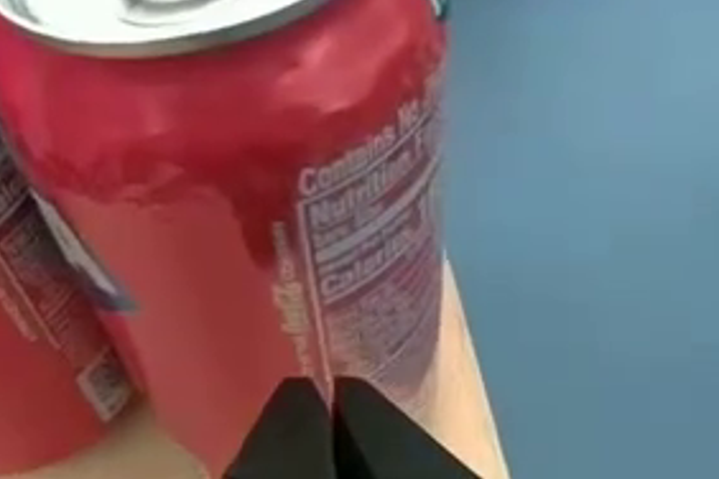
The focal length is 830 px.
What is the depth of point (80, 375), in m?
0.171
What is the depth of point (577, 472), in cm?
32.2
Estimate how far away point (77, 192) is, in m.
0.104
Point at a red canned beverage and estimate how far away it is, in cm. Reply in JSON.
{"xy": [217, 57], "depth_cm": 9.3}
